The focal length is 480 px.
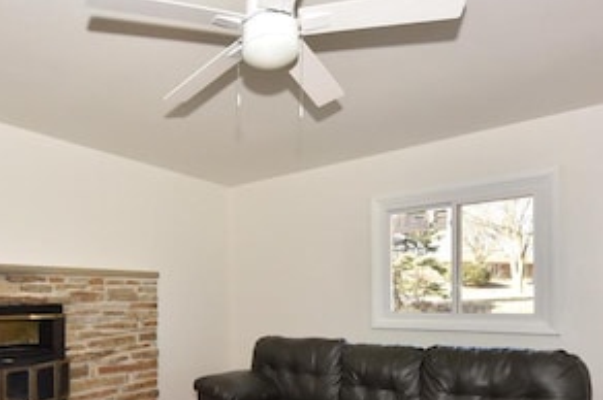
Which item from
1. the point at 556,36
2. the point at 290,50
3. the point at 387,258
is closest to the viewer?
the point at 290,50

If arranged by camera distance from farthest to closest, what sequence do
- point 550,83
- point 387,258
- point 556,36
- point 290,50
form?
point 387,258
point 550,83
point 556,36
point 290,50

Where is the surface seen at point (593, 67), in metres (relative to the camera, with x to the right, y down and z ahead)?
(1.57, -0.67, 3.18)

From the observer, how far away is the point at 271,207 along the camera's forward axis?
512cm

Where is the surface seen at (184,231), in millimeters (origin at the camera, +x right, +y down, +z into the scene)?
(-1229, 355, 4813)

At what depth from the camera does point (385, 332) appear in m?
4.22

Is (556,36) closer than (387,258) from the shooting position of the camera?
Yes

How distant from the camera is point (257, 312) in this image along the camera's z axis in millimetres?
4984

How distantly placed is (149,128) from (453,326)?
2.84 m

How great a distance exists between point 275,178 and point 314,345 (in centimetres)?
199

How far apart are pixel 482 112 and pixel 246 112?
1.64 meters

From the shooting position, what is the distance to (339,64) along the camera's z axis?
2.92 m

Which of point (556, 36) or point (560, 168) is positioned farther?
point (560, 168)

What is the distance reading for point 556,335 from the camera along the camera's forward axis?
142 inches

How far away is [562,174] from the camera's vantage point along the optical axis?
12.5 feet

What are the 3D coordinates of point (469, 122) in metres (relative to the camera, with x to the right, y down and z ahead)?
(1.17, -0.50, 3.95)

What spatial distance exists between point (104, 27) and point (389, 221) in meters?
2.91

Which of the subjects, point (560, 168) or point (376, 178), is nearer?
point (560, 168)

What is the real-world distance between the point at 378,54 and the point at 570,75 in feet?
4.01

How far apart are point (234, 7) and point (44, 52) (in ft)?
3.45

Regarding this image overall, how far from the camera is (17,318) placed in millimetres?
3037

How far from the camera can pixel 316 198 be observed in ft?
15.9

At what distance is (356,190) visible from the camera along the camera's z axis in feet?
15.2
